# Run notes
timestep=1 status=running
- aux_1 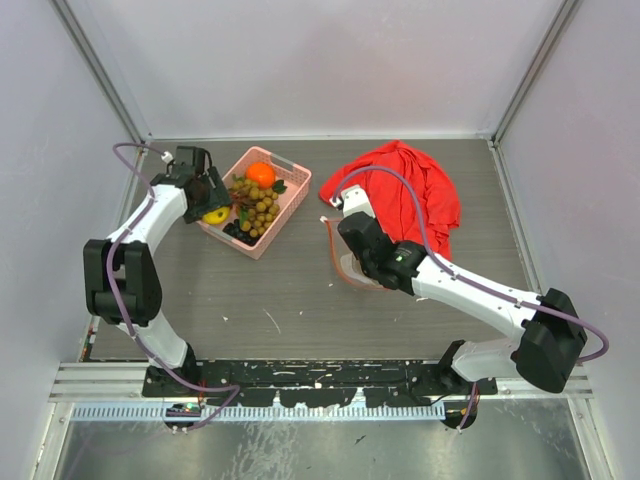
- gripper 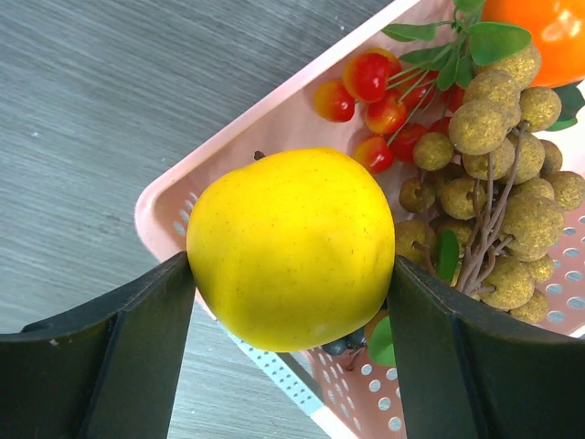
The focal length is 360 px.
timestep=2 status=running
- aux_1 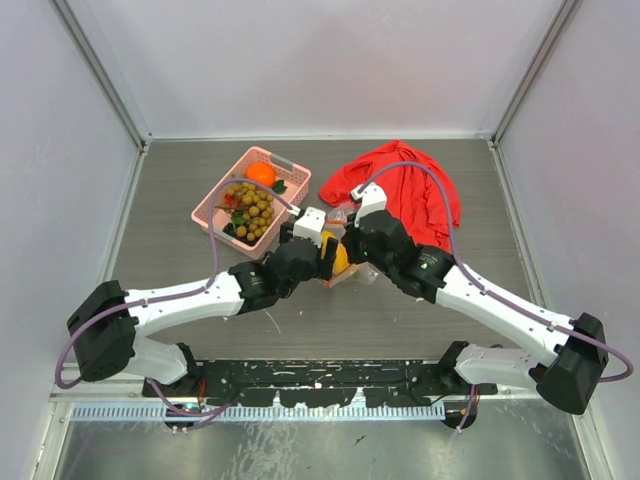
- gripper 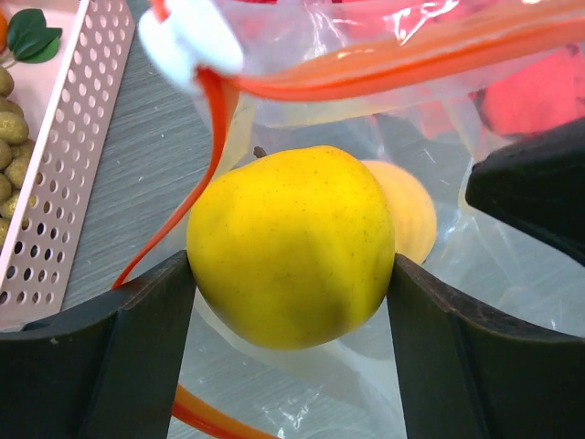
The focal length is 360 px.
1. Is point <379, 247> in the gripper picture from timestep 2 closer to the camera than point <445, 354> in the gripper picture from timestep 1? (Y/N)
N
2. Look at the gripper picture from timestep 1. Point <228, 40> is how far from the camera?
20.3 cm
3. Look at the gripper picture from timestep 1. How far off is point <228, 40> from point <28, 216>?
15.9 cm
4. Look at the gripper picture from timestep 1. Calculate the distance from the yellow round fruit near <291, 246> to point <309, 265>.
0.8 cm
